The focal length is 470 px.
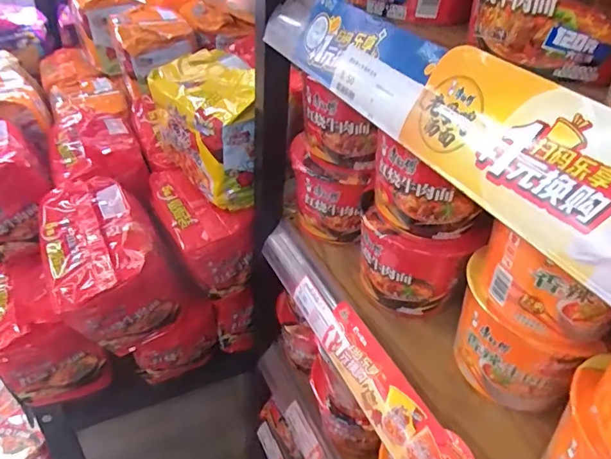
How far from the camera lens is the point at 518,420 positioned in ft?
1.396

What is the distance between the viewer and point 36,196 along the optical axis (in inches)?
26.63

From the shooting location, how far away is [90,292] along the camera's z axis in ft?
1.819

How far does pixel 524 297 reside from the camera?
0.352 meters

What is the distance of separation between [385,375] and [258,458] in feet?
2.481

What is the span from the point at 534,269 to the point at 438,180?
0.108 meters

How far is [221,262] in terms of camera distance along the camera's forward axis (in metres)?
0.660

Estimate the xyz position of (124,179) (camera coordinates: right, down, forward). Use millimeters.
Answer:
(-269, -74, 706)

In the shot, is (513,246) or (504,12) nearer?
(504,12)

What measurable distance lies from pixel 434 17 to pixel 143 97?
24.03 inches

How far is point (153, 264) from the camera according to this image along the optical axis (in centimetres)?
58.9

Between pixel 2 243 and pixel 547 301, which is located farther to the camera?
pixel 2 243

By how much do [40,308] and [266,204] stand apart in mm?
334

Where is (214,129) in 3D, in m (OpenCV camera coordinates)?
(-0.113, -0.123, 0.583)

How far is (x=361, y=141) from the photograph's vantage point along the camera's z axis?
20.07 inches

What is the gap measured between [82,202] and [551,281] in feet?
1.863

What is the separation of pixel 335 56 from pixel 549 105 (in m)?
0.190

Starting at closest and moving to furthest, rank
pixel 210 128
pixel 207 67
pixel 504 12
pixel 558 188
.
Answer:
pixel 558 188, pixel 504 12, pixel 210 128, pixel 207 67

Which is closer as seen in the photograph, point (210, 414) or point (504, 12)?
point (504, 12)

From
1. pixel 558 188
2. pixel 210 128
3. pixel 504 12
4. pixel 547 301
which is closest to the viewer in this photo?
pixel 558 188

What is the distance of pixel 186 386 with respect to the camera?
831 mm

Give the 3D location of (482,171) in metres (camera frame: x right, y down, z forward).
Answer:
(0.097, -0.032, 0.261)

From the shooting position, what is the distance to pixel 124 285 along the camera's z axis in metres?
0.561
